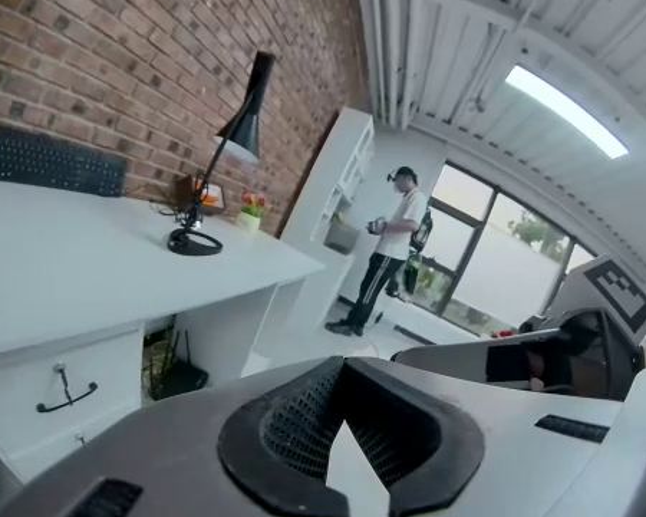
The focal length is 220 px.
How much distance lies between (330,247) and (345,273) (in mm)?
277

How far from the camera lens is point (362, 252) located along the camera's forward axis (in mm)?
2766

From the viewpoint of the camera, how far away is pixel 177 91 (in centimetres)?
56.9

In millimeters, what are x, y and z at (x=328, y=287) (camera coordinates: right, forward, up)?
(39, 1712, -235)

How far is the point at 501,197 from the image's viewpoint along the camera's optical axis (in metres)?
2.476

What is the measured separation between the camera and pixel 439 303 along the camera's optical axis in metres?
2.848

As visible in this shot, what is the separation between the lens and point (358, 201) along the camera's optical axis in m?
2.720

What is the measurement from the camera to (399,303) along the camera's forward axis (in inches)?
112.12

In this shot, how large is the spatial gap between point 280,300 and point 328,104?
1463mm

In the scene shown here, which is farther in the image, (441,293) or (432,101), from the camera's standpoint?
(441,293)

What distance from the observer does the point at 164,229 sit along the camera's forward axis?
0.545 m

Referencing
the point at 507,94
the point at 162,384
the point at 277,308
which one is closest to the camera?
the point at 162,384

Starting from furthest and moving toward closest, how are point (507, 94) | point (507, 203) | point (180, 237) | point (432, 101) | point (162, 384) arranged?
point (507, 203) → point (432, 101) → point (507, 94) → point (162, 384) → point (180, 237)

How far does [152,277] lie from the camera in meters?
0.329

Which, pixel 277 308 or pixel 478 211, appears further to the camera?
pixel 478 211

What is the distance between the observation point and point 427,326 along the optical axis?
277.6cm

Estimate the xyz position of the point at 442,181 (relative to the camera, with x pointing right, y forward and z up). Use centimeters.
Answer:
(165.6, 265.6, 107.1)

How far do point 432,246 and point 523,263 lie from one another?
57.64 inches

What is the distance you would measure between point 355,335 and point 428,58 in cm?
287.5

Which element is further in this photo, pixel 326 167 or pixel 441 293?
pixel 441 293

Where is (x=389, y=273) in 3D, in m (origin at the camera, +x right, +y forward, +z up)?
(0.608, 1.918, -0.140)

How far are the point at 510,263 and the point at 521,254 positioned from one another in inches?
9.26

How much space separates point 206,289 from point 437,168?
296.1 centimetres
